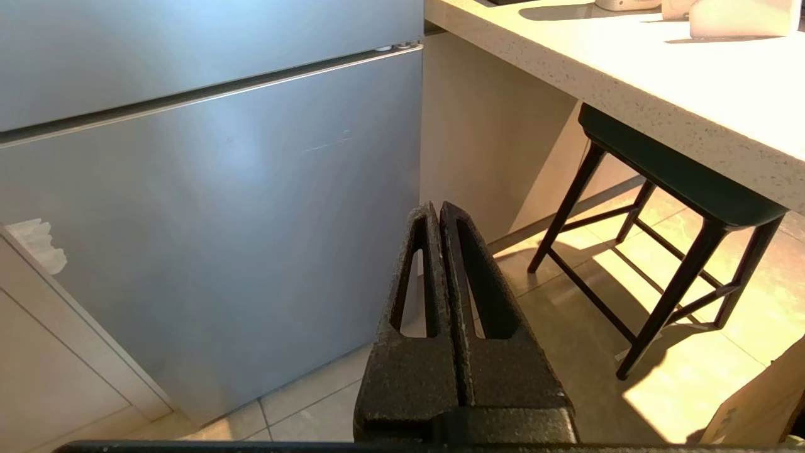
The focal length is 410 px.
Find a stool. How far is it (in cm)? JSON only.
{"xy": [666, 182], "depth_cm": 75.9}
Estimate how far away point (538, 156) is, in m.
1.158
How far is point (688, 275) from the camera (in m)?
0.849
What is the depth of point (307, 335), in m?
0.969
